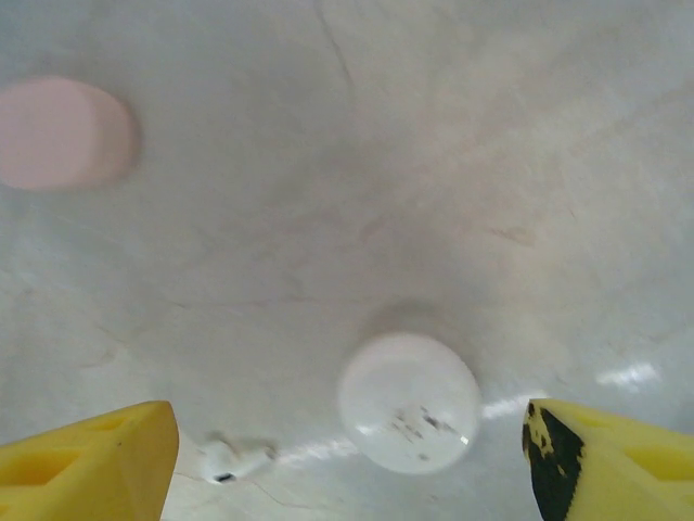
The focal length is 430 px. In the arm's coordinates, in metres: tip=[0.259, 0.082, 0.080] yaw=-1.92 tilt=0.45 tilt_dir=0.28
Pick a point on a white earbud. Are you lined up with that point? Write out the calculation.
White earbud: pixel (233, 458)
Spot straight below the gripper: (391, 349)
Error right in the picture ≈ -0.074 m
Error up in the picture ≈ -0.061 m
Picture right, in the arm's axes = (cos(yaw), sin(yaw)) = (cos(-1.92), sin(-1.92)) = (-0.342, -0.940)
Picture up, in the arm's axes = (-sin(yaw), cos(yaw)) = (0.940, -0.342)
Move = error right × picture right + error up × picture up = -0.074 × (-0.342, -0.940) + (-0.061) × (0.940, -0.342) = (-0.032, 0.090) m
New position = tip + move = (0.259, 0.082) + (-0.032, 0.090) = (0.227, 0.172) m
Length of the move = √((-0.032)² + 0.090²) = 0.096 m
Lined up (within 0.02 m)? 0.096 ≥ 0.02, so no
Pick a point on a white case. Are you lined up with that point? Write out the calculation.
White case: pixel (409, 402)
Spot straight below the gripper: (391, 349)
Error right in the picture ≈ 0.007 m
Error up in the picture ≈ -0.017 m
Picture right, in the arm's axes = (cos(yaw), sin(yaw)) = (cos(-1.92), sin(-1.92)) = (-0.342, -0.940)
Picture up, in the arm's axes = (-sin(yaw), cos(yaw)) = (0.940, -0.342)
Move = error right × picture right + error up × picture up = 0.007 × (-0.342, -0.940) + (-0.017) × (0.940, -0.342) = (-0.018, -0.001) m
New position = tip + move = (0.259, 0.082) + (-0.018, -0.001) = (0.241, 0.081) m
Length of the move = √((-0.018)² + (-0.001)²) = 0.018 m
Lined up (within 0.02 m)? 0.018 < 0.02, so yes
